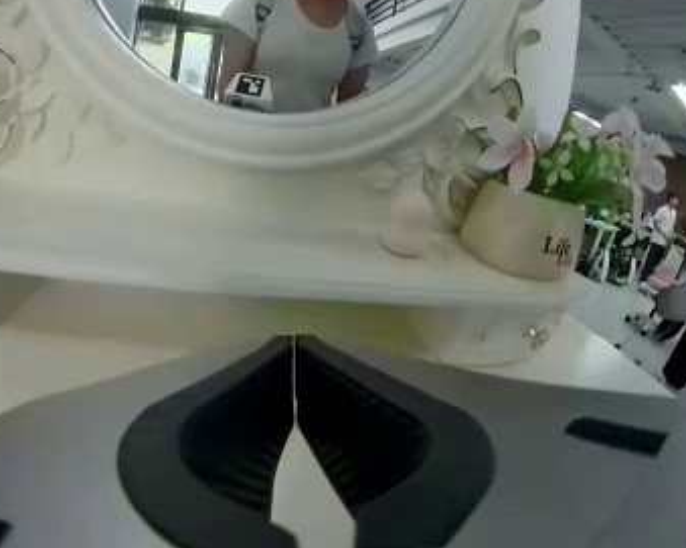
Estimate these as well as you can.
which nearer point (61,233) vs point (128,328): point (61,233)
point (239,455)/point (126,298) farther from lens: point (126,298)
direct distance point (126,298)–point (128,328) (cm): 4.2
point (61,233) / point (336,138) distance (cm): 22.8
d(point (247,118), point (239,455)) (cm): 22.9
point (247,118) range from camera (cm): 21.8
